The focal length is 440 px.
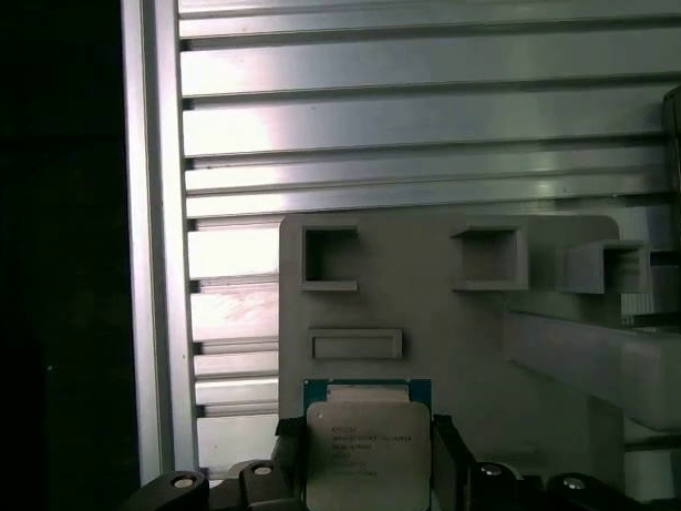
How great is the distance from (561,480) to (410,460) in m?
0.053

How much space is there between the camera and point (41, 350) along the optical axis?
1.101m

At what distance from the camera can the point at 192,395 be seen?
279 mm

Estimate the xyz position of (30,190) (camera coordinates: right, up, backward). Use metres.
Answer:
(-0.797, 0.168, -1.121)

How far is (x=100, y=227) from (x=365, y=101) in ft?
3.423

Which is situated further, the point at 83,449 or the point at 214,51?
the point at 83,449

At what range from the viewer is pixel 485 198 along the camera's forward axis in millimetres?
288

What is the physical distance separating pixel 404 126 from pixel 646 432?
253 mm

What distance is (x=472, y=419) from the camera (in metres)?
0.273

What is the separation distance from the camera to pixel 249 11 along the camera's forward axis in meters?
0.293

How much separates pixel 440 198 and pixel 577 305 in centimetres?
11.1

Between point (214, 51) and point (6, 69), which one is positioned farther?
point (6, 69)

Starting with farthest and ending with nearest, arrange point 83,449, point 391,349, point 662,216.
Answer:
point 83,449 > point 662,216 > point 391,349

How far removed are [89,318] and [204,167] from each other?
39.80 inches

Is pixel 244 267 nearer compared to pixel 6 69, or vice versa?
pixel 244 267

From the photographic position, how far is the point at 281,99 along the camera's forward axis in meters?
0.291

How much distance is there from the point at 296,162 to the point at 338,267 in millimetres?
74

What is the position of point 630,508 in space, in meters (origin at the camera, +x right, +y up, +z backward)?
(0.064, -0.056, -0.095)

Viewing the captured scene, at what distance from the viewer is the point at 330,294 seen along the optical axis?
10.91 inches

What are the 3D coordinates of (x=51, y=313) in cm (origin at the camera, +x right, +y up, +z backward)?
(-73.7, -14.7, -110.8)

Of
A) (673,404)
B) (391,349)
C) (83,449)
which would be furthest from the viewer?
(83,449)

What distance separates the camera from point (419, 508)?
0.147 meters

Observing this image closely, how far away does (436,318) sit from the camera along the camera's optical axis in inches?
10.88
